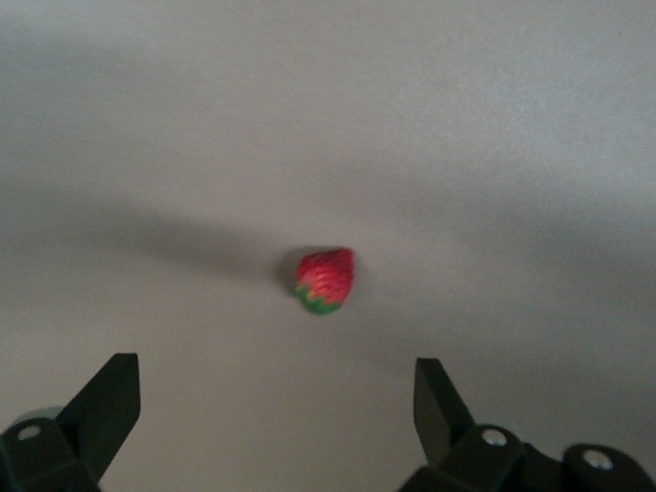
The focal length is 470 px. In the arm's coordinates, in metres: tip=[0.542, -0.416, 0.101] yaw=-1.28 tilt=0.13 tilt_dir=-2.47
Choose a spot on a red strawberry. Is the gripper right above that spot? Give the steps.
Red strawberry: at (323, 273)
Going straight down, the gripper lands at: (279, 283)
Gap right in the picture ~ 0.023 m
Gap up in the picture ~ 0.011 m
Picture right, in the arm's axes = (cos(yaw), sin(yaw)) = (cos(-1.28), sin(-1.28)) = (0.287, -0.958)
Picture up, in the arm's axes = (-sin(yaw), cos(yaw)) = (0.958, 0.287)
Move = gap right * picture right + gap up * picture up = 0.023 * (0.287, -0.958) + 0.011 * (0.958, 0.287) = (0.017, -0.019) m
Goal = tip + move = (0.542, -0.416) + (0.017, -0.019) = (0.559, -0.435) m
Length of the move = sqrt(0.017**2 + (-0.019)**2) = 0.025 m
Lined up (within 0.02 m)? 0.025 >= 0.02, so no
